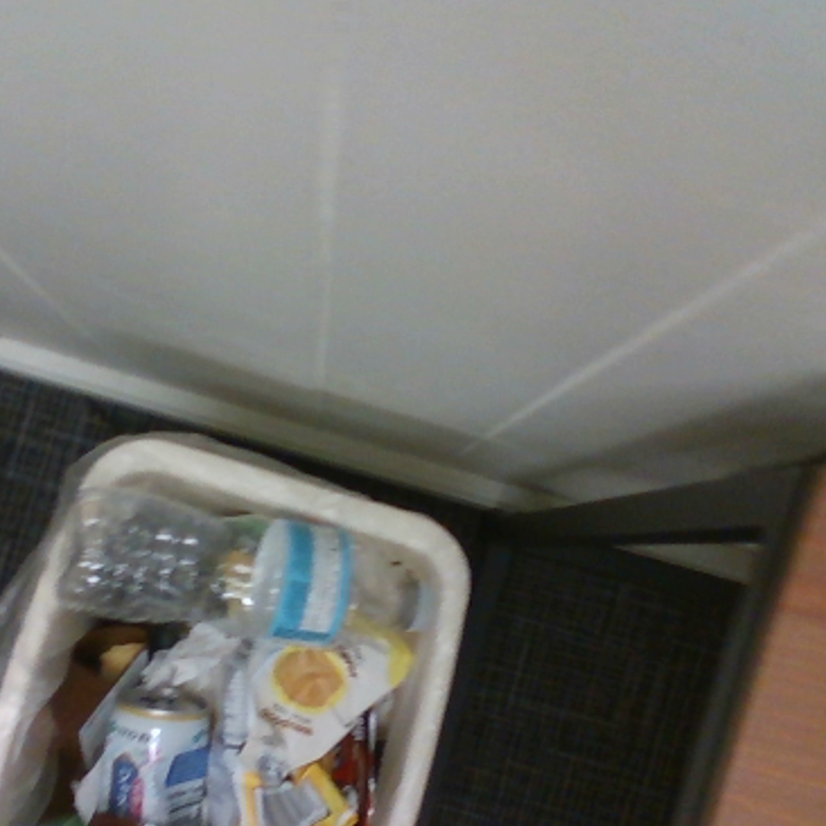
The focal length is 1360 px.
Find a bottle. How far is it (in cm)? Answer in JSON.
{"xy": [152, 558], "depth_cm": 73.7}
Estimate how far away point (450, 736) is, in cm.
109.3
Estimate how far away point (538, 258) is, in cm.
35.0
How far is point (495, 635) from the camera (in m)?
1.098
